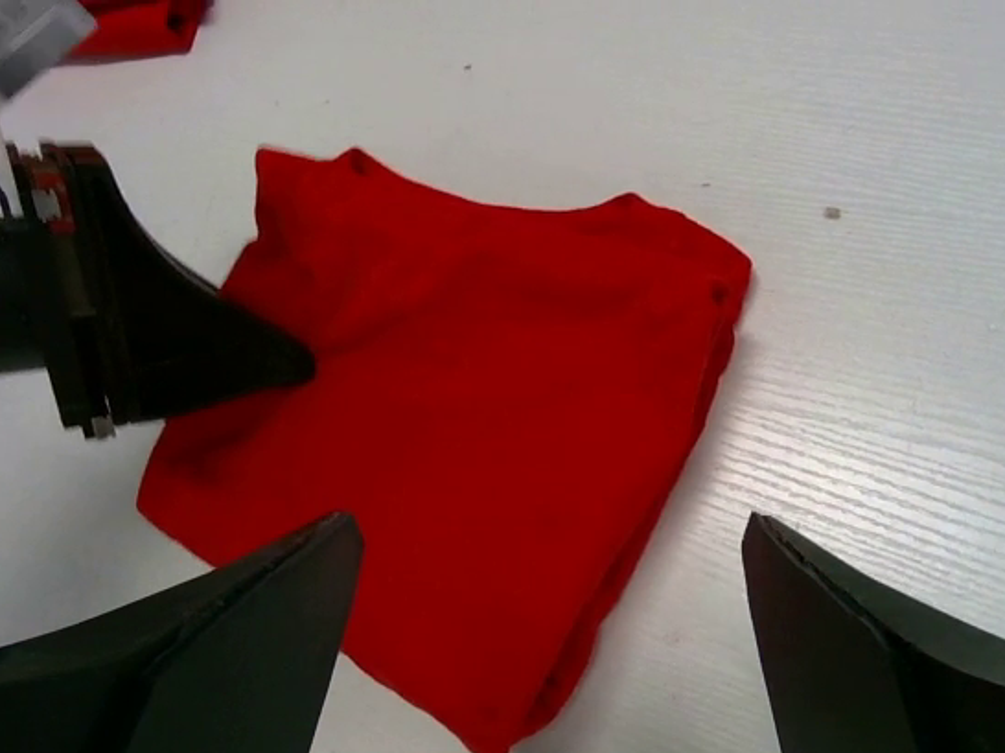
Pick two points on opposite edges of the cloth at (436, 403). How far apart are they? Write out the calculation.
True span ≈ 20.3 cm
Edge pixels: (344, 643), (512, 208)
Span in pixels = √((512 − 344)² + (643 − 208)²) = 466 px
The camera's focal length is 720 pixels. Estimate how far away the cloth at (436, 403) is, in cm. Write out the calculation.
Depth = focal length × true span ÷ span in pixels = 720 × 20.3 ÷ 466 = 31.4 cm
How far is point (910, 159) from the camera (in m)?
0.28
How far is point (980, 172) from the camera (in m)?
0.27
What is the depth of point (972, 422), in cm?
25.6
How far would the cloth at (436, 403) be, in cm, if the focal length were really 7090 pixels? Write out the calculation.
Depth = focal length × true span ÷ span in pixels = 7090 × 20.3 ÷ 466 = 308.9 cm
